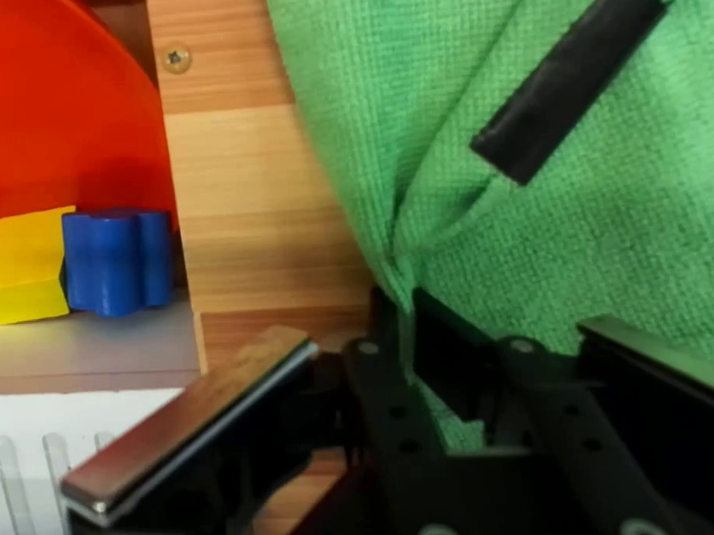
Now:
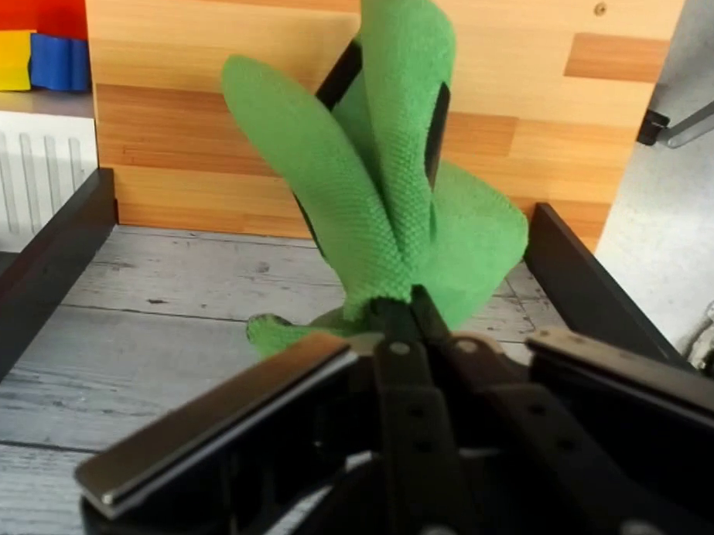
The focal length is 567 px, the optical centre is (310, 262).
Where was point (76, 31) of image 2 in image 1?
[148, 197]
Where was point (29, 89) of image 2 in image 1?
[68, 314]
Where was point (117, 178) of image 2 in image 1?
hidden
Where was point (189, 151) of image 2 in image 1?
hidden
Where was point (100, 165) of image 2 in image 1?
hidden
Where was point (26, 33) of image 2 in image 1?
[57, 215]
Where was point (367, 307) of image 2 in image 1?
moved
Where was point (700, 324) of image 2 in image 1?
out of view
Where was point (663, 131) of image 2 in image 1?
out of view
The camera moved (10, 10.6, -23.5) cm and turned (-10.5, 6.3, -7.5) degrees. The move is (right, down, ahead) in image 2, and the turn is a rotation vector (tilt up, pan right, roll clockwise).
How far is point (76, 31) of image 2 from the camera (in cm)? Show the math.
Match in image 1: (148, 197)
Lens distortion: small
Without the rotation = (148, 197) rotated by (10.5, -6.3, 7.5) degrees = (87, 57)
Disparity in y = 57 - 31 = 26 px
Pixels from centre = 57 - 262 = -205 px
Depth = (focal length * move down - pixels from centre * move ahead) / disparity = (567 * 10.6 - (-205) * (-23.5)) / 26 = (6010.2 - 4817.5) / 26 = 1192.7 / 26 = 45.9 cm
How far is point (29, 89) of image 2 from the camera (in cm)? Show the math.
Match in image 1: (68, 314)
Lens distortion: small
Without the rotation = (68, 314) rotated by (10.5, -6.3, 7.5) degrees = (-9, 172)
Disparity in y = 172 - 89 = 83 px
Pixels from centre = 172 - 262 = -90 px
Depth = (focal length * move down - pixels from centre * move ahead) / disparity = (567 * 10.6 - (-90) * (-23.5)) / 83 = (6010.2 - 2115) / 83 = 3895.2 / 83 = 46.9 cm
